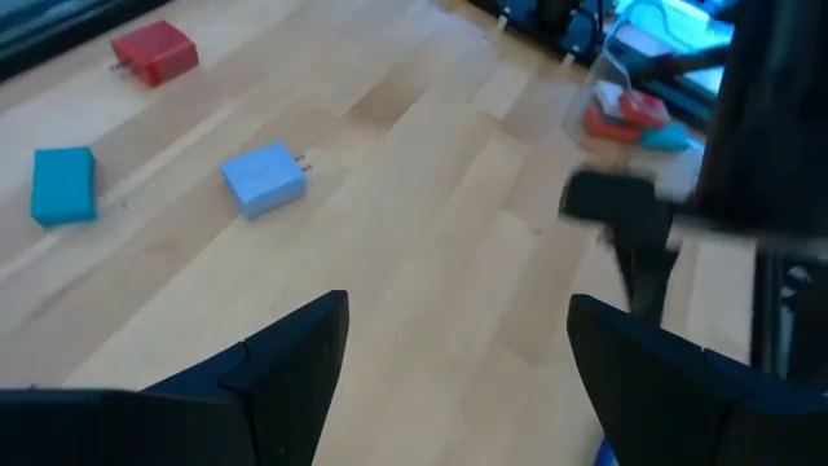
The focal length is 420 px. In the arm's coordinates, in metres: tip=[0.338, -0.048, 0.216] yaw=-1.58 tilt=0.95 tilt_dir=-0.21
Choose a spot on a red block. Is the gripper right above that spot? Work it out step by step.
Red block: at (153, 51)
Spot straight below the gripper: (347, 432)
Error right in the image ≈ -0.216 m
Error up in the image ≈ 0.311 m
Image right, in the arm's axes = (cos(yaw), sin(yaw)) = (cos(-1.58), sin(-1.58)) = (-0.009, -1.000)
Image up, in the arm's axes = (-sin(yaw), cos(yaw)) = (1.000, -0.009)
Move = error right × image right + error up × image up = -0.216 × (-0.009, -1.000) + 0.311 × (1.000, -0.009) = (0.313, 0.213) m
Target = tip + move = (0.338, -0.048) + (0.313, 0.213) = (0.651, 0.165) m
Distance to move = √(0.313² + 0.213²) = 0.379 m
Lined up (within 0.02 m)? 0.379 ≥ 0.02, so no
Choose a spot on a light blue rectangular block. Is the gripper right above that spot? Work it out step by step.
Light blue rectangular block: at (263, 174)
Spot straight below the gripper: (347, 432)
Error right in the image ≈ -0.093 m
Error up in the image ≈ 0.189 m
Image right, in the arm's axes = (cos(yaw), sin(yaw)) = (cos(-1.58), sin(-1.58)) = (-0.009, -1.000)
Image up, in the arm's axes = (-sin(yaw), cos(yaw)) = (1.000, -0.009)
Move = error right × image right + error up × image up = -0.093 × (-0.009, -1.000) + 0.189 × (1.000, -0.009) = (0.190, 0.091) m
Target = tip + move = (0.338, -0.048) + (0.190, 0.091) = (0.528, 0.043) m
Distance to move = √(0.190² + 0.091²) = 0.211 m
Lined up (within 0.02 m)? 0.211 ≥ 0.02, so no
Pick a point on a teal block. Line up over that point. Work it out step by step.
Teal block: at (65, 166)
Spot straight below the gripper: (347, 432)
Error right in the image ≈ -0.240 m
Error up in the image ≈ 0.177 m
Image right, in the arm's axes = (cos(yaw), sin(yaw)) = (cos(-1.58), sin(-1.58)) = (-0.009, -1.000)
Image up, in the arm's axes = (-sin(yaw), cos(yaw)) = (1.000, -0.009)
Move = error right × image right + error up × image up = -0.240 × (-0.009, -1.000) + 0.177 × (1.000, -0.009) = (0.179, 0.238) m
Target = tip + move = (0.338, -0.048) + (0.179, 0.238) = (0.517, 0.190) m
Distance to move = √(0.179² + 0.238²) = 0.298 m
Lined up to begin with (within 0.02 m)? 0.298 ≥ 0.02, so no
